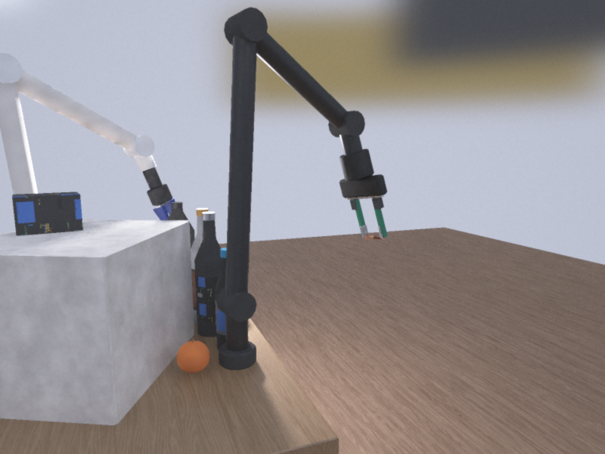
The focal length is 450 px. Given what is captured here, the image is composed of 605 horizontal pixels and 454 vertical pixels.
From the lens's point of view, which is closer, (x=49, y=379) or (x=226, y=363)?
(x=49, y=379)

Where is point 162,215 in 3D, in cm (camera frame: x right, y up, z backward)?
(-42.0, 3.5, -134.2)

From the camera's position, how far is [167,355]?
0.947 meters

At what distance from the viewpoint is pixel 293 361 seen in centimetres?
249.1

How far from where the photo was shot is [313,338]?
2796 mm

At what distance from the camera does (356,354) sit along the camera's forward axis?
101.34 inches

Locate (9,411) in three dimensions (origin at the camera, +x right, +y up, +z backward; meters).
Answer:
(-0.494, -0.310, -0.756)

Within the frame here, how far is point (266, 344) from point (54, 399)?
44.9cm

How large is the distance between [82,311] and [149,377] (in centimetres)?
22.1

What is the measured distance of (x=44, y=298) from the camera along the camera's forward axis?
0.715 metres

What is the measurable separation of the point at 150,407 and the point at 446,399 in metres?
1.684

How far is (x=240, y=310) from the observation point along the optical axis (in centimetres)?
91.1

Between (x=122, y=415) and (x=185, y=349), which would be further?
(x=185, y=349)

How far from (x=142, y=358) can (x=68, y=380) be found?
13.0 cm

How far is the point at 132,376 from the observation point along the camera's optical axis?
794 mm

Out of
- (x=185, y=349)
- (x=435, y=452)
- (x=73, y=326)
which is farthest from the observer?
(x=435, y=452)

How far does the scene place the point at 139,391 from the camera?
821 mm
